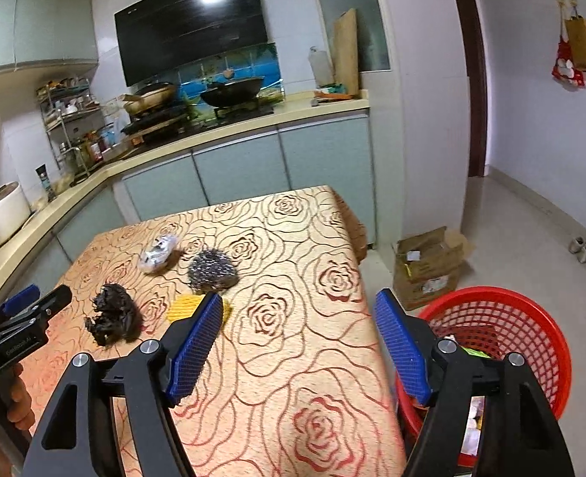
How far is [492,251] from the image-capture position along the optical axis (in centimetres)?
112.8

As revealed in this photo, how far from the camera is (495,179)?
5.696 feet

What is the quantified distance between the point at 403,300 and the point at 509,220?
1.060m

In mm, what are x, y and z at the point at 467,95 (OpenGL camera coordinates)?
(632, 513, -687)

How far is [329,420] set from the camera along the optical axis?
0.581 feet

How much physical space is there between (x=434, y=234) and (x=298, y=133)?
2.319 ft

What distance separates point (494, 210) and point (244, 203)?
172.4cm

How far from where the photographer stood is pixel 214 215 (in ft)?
1.732

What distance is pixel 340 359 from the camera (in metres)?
0.225

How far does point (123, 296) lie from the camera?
0.287m

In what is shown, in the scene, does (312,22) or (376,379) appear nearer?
(376,379)

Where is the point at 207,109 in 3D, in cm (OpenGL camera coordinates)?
(-51.8, 76.2, -136.7)

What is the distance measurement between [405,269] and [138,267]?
880mm

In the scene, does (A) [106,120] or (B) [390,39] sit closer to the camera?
(B) [390,39]

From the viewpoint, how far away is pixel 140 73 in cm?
107.1

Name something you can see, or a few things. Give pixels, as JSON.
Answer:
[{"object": "red basket", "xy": [534, 311]}]

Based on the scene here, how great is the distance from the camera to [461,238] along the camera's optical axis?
3.047 ft

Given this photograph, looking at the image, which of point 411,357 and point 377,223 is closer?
point 411,357
